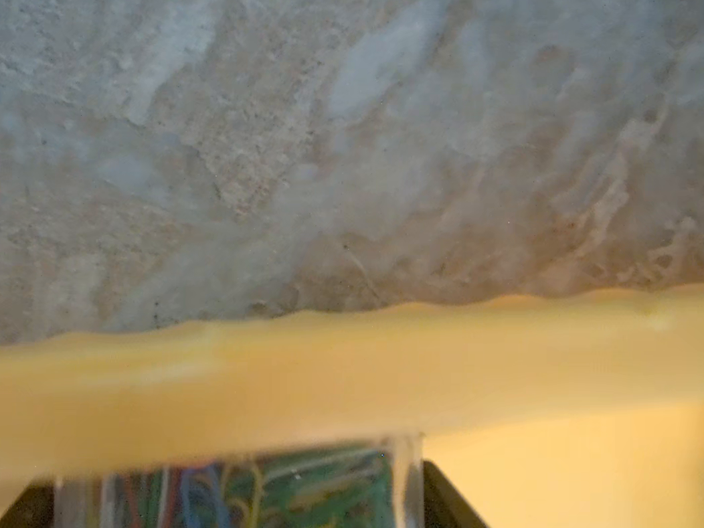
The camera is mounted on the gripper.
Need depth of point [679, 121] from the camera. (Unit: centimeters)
The camera is separated from point [679, 121] by 13.1 cm.

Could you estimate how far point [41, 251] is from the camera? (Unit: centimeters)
Seen from the camera, point [41, 251] lies at a depth of 8.3 cm.

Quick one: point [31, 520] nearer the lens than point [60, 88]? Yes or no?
Yes.

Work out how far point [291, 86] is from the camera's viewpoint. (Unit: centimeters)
From the viewpoint of this photo, point [291, 86] is 9.7 cm away.

